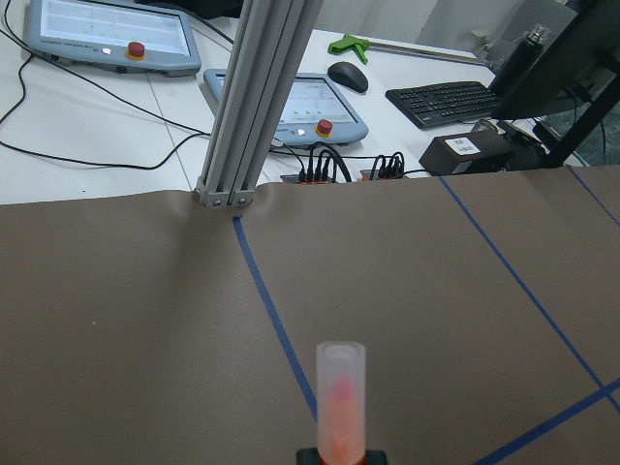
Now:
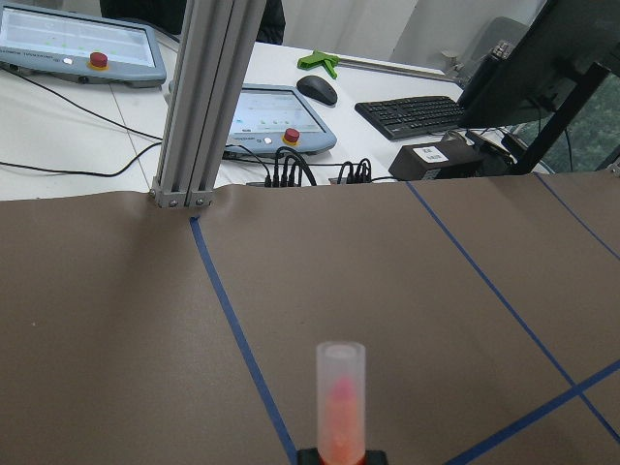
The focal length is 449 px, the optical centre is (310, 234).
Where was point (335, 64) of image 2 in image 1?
[366, 48]
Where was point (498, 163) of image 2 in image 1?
[530, 154]
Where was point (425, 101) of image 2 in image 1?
[456, 87]
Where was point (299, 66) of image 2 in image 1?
[330, 51]
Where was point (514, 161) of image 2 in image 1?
[546, 151]
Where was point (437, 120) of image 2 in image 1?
[468, 108]
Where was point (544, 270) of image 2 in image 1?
[576, 269]
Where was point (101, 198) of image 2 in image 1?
[148, 197]
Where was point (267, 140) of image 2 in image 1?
[301, 132]
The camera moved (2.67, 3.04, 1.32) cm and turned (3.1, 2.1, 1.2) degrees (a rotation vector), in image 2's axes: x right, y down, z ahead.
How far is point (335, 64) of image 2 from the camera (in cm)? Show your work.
Same point in image 1: (366, 48)
Lens distortion: small
Corrected for the turn = (366, 48) rotated by (-3.1, -2.1, -1.2) degrees = (345, 76)
Parallax in y = 76 - 64 = 12 px
Pixels from centre = 76 - 234 = -158 px
Depth = (focal length * move down - pixels from centre * move ahead) / parallax = (449 * 3.04 - (-158) * 1.32) / 12 = (1364.96 - (-208.56)) / 12 = 1573.52 / 12 = 131.1 cm
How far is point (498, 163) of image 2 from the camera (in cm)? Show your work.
Same point in image 1: (530, 154)
Lens distortion: small
Corrected for the turn = (530, 154) rotated by (-3.1, -2.1, -1.2) degrees = (507, 176)
Parallax in y = 176 - 163 = 13 px
Pixels from centre = 176 - 234 = -58 px
Depth = (focal length * move down - pixels from centre * move ahead) / parallax = (449 * 3.04 - (-58) * 1.32) / 13 = (1364.96 - (-76.56)) / 13 = 1441.52 / 13 = 110.9 cm
